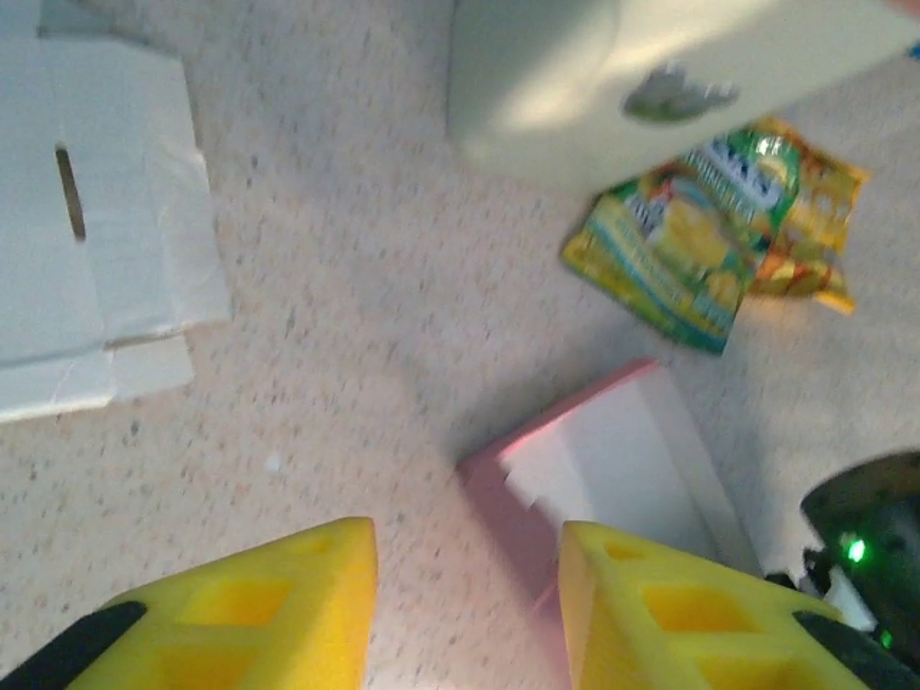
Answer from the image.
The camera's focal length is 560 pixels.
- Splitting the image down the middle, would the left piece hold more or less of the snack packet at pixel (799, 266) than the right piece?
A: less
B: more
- A
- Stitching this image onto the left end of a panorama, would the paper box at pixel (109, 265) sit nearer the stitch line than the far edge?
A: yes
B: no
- B
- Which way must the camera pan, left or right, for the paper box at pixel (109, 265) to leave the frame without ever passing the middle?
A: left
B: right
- B
